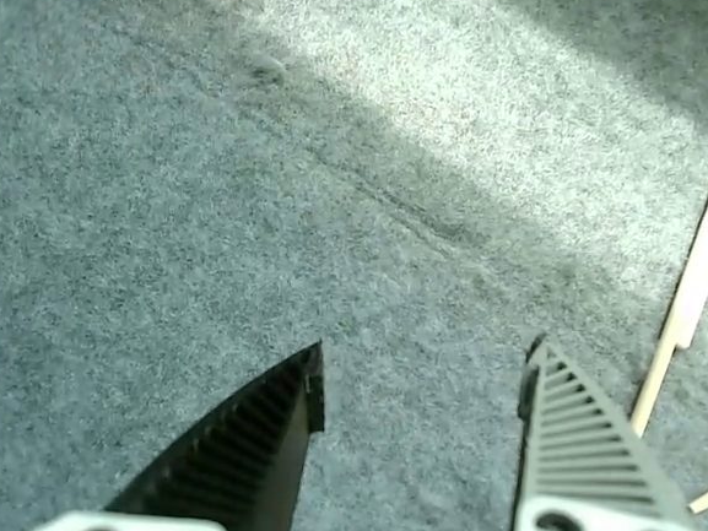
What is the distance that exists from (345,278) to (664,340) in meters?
0.127

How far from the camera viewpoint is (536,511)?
0.250 feet

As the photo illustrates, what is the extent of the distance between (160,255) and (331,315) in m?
0.073

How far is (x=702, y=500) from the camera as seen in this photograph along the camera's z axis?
20.8 cm

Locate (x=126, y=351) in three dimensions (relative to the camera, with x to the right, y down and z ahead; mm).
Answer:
(-89, 34, 218)

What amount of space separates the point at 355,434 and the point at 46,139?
174 mm

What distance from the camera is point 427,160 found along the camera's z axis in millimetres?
231

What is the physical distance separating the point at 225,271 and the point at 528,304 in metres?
0.123

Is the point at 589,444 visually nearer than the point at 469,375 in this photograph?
Yes

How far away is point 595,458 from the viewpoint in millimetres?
88

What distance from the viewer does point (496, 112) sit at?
235 mm

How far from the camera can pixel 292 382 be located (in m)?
0.120

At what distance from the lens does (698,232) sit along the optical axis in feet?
0.742

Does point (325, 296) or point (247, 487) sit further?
point (325, 296)

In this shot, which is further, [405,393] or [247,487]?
[405,393]

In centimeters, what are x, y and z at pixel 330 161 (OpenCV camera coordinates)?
(-1.0, -4.3, 23.1)

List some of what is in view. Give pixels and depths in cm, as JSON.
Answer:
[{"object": "chopstick", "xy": [701, 263], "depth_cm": 22.3}]

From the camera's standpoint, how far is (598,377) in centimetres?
21.8
